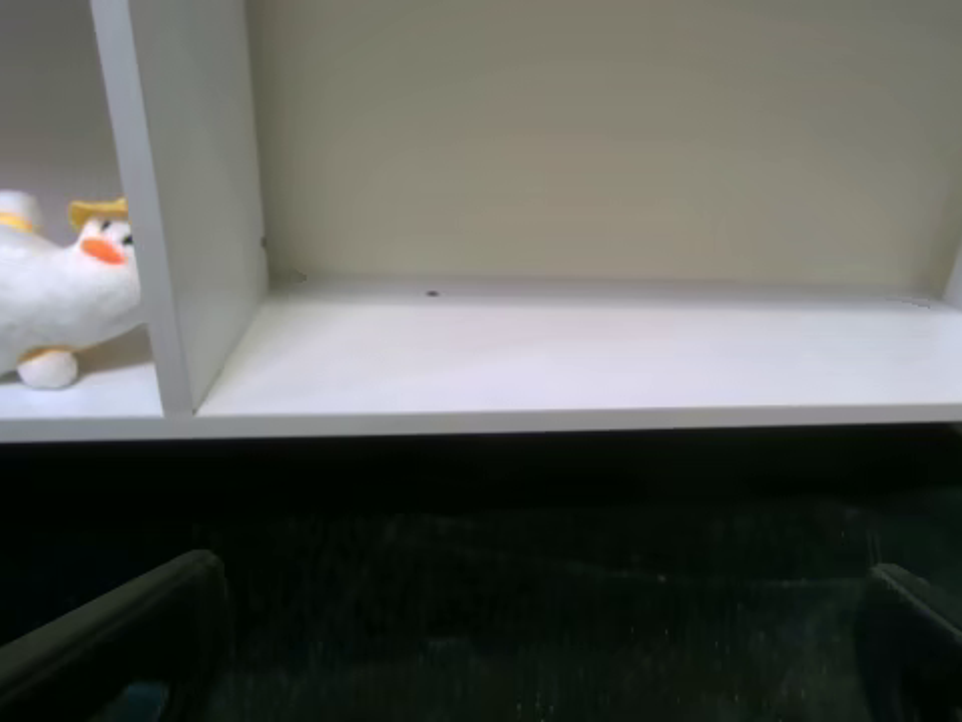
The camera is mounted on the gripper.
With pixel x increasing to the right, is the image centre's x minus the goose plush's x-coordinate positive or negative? Positive
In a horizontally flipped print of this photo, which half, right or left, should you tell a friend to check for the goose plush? Right
